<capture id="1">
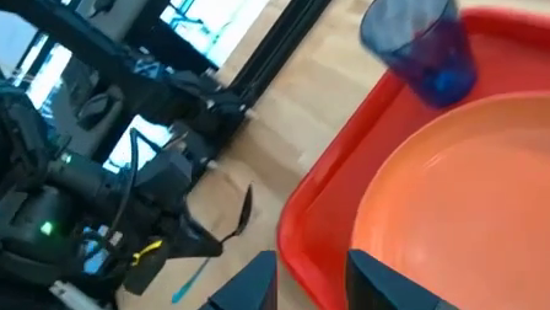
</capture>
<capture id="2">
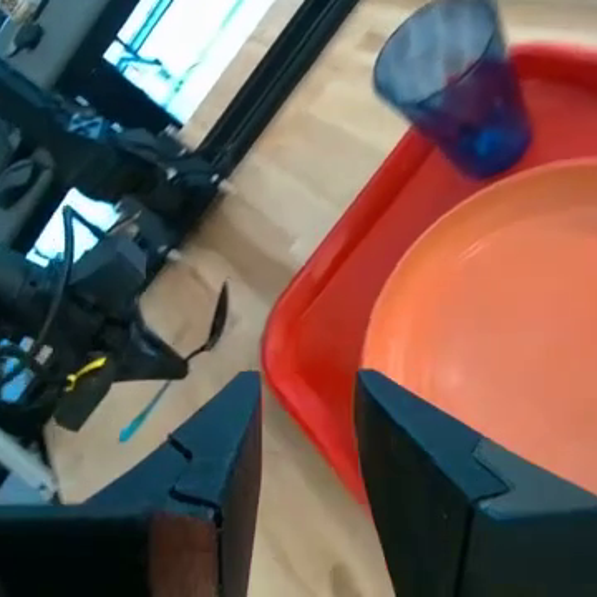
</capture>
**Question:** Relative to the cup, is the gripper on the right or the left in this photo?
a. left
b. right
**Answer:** a

